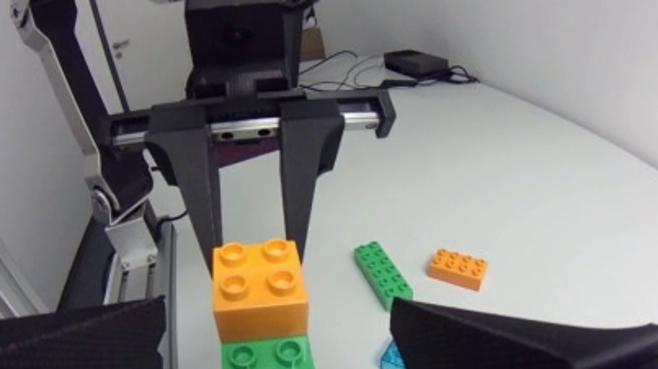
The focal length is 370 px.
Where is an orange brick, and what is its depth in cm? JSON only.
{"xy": [258, 281], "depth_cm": 12.8}
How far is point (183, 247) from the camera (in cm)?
55.2
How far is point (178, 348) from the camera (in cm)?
38.6
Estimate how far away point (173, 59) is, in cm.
255.0
